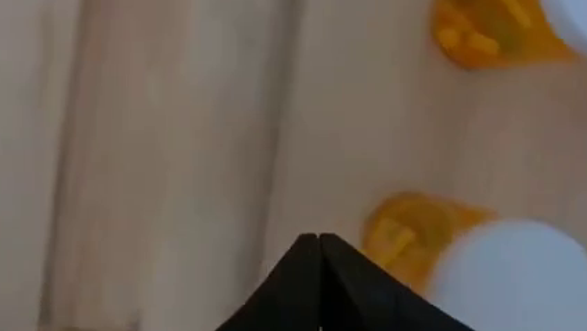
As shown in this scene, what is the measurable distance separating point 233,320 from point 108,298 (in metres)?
0.166

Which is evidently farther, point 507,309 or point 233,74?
point 233,74

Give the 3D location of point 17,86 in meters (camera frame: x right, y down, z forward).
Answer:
(-0.118, -0.034, 0.189)

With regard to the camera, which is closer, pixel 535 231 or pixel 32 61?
pixel 535 231

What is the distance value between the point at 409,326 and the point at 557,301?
8.6 centimetres

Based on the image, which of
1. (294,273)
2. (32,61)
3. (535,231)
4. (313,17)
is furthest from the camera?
(32,61)

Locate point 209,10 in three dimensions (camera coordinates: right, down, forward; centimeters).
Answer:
(-3.7, -6.9, 20.0)

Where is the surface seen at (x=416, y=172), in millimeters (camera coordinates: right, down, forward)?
(48, 3, 178)

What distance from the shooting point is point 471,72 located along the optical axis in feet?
0.588

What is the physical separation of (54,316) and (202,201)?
0.087 meters

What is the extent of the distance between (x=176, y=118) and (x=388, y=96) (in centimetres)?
9.4

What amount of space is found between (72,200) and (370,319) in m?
0.172

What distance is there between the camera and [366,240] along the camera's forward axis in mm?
178

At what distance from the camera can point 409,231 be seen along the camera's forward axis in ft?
0.553

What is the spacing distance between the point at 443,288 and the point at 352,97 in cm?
7.8

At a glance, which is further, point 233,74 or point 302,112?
point 233,74

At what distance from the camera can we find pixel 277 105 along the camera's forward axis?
21.0cm

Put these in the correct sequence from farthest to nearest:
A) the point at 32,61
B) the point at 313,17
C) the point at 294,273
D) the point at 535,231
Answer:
the point at 32,61 → the point at 313,17 → the point at 535,231 → the point at 294,273

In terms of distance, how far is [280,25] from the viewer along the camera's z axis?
20.6 cm

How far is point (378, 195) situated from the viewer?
176 millimetres

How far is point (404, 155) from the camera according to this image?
6.95 inches

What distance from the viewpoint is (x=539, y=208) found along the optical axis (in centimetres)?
19.2

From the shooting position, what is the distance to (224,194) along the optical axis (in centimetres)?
21.0
